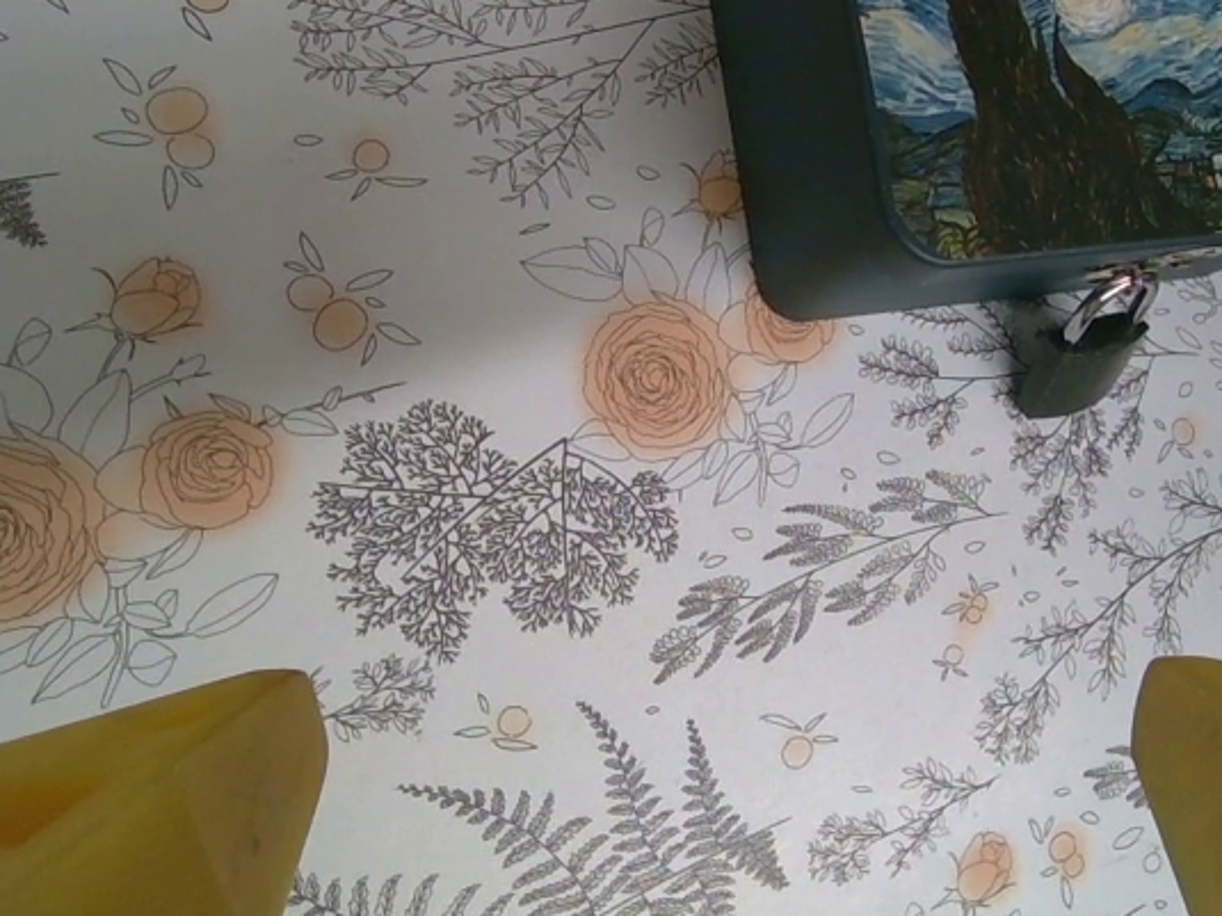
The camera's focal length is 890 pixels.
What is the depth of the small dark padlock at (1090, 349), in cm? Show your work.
True size ≈ 4.5 cm
Endpoints: (1020, 406), (1152, 301)
Size in the image = √((1152 − 1020)² + (406 − 301)²) = 169 px
Distance = focal length × true size / size in the image = 890 × 4.5 / 169 = 23.7 cm
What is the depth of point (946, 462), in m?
0.254
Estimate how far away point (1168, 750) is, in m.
0.087
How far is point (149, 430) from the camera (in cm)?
19.4
